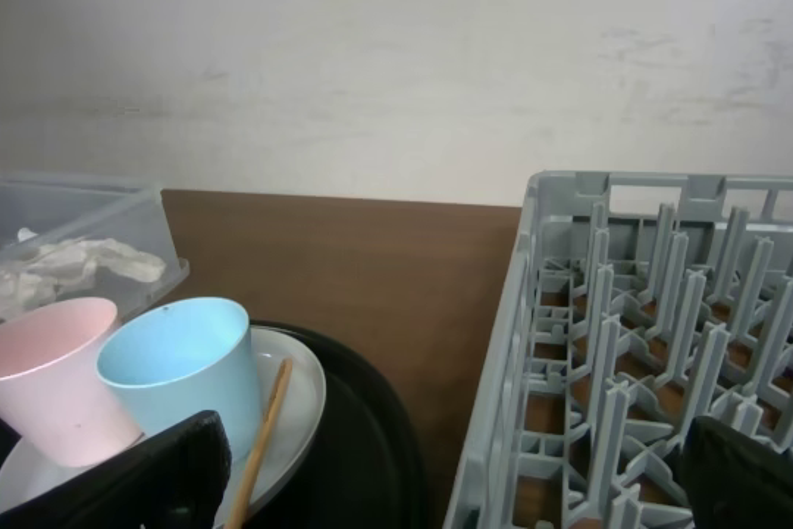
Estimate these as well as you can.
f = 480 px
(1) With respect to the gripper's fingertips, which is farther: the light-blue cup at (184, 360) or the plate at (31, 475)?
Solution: the plate
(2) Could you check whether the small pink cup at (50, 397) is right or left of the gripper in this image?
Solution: left
